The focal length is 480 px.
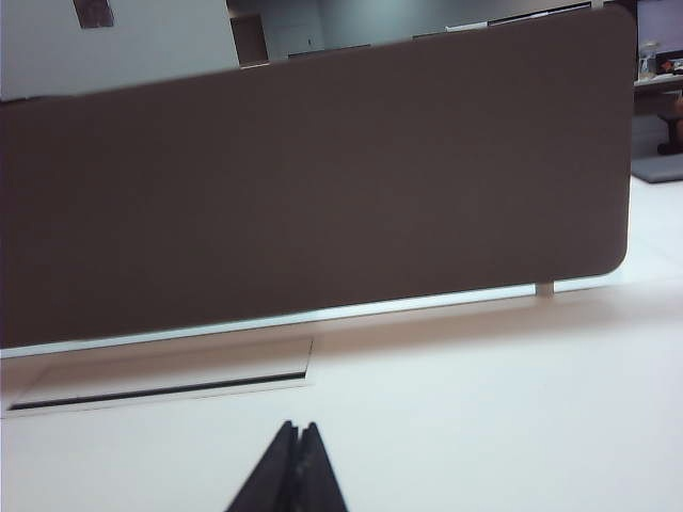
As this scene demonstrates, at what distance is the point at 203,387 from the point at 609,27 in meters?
0.607

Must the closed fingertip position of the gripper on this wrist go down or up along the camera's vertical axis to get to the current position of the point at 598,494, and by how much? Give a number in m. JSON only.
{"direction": "down", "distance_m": 0.143}

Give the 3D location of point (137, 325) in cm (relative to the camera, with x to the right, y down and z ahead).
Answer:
(-30.4, 10.3, 70.3)

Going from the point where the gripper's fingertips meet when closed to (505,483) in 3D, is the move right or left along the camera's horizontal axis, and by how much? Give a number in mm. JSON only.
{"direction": "right", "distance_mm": 134}

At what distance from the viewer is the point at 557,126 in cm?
56.0

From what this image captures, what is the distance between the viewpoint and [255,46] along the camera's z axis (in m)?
3.601

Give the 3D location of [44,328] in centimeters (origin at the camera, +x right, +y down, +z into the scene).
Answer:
(-44.2, 10.7, 71.0)

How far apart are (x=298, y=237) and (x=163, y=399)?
0.828 ft

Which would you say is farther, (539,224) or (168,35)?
(168,35)

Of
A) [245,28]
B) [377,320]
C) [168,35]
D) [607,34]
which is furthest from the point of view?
[245,28]

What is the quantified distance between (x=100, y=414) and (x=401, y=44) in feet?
1.771

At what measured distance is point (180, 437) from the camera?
50.2 cm

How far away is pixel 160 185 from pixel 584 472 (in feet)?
1.781

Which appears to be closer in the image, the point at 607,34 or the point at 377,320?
the point at 607,34

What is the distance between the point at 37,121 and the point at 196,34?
1760mm

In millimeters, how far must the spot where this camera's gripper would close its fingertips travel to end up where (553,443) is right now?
396

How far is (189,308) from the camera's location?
0.687m

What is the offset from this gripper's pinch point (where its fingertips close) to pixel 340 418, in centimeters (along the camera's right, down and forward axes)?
(0.2, 12.9, 39.7)

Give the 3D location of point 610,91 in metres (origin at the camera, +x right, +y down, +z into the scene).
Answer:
(0.293, -0.182, 0.542)

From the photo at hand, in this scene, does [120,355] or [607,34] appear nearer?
[607,34]

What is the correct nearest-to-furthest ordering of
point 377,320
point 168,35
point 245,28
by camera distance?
point 377,320, point 168,35, point 245,28

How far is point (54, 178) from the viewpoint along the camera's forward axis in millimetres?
612

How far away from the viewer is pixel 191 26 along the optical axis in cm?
210.2

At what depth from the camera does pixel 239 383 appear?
22.84 inches

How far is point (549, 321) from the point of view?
0.610 m

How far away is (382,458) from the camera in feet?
1.420

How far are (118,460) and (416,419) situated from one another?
0.297 meters
